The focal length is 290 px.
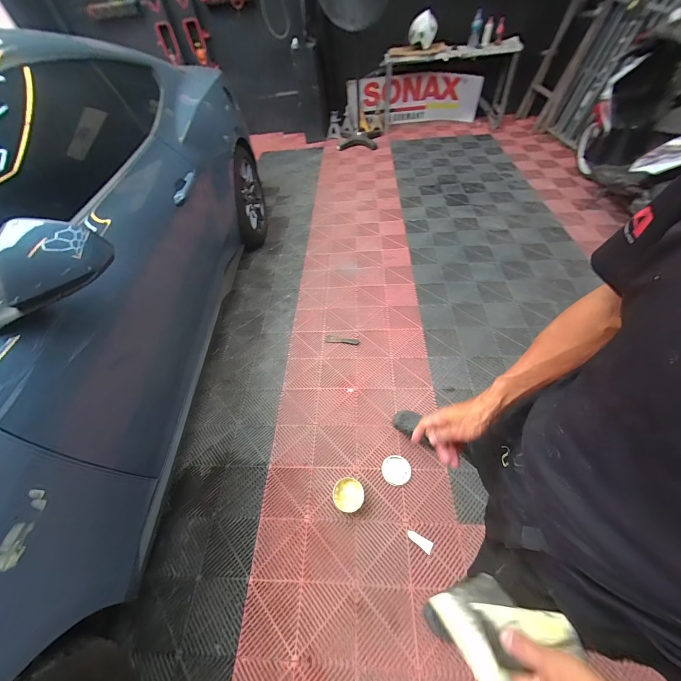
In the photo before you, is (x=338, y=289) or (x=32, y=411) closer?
(x=32, y=411)

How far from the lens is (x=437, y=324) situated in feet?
5.903

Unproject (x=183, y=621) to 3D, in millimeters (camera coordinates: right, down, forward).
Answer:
(-549, 983, 1012)

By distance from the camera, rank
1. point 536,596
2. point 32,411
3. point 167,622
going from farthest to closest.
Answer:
point 32,411 > point 167,622 > point 536,596

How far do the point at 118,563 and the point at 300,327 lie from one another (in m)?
1.306

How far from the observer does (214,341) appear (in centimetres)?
185.6

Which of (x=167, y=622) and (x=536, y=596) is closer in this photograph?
(x=536, y=596)

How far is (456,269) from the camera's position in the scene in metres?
2.117

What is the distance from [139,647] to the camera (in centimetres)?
94.3

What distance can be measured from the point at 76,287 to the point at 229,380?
1.004 metres

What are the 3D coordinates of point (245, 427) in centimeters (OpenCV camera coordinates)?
(-47.5, 43.7, 145.5)

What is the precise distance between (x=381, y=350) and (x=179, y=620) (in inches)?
55.32

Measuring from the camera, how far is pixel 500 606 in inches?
16.86

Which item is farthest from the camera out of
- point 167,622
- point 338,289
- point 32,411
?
point 338,289

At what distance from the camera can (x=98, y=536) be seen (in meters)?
0.899

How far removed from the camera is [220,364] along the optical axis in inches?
68.54

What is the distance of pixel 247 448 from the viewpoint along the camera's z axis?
1.396 m

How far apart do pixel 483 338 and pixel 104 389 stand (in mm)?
2219

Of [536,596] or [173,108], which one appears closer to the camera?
[536,596]

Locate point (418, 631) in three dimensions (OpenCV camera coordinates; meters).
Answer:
(0.266, 0.988, 0.985)

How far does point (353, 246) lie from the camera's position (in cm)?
238.5

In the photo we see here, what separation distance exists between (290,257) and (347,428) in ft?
4.957

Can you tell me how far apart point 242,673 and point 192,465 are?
0.750 meters
